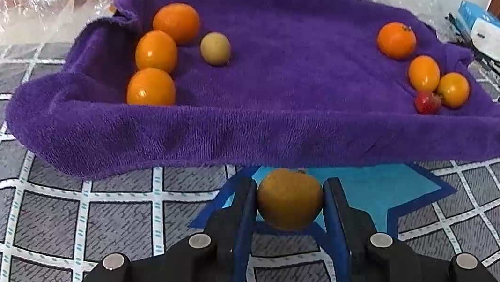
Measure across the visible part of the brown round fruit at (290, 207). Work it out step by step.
Actual size ~ 2.5 cm
Opposite edges: (290, 170), (290, 230)
Size in pixels = 230 - 170 = 60 px
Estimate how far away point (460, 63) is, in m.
0.261
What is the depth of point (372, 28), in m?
0.328
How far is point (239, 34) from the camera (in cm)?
25.8
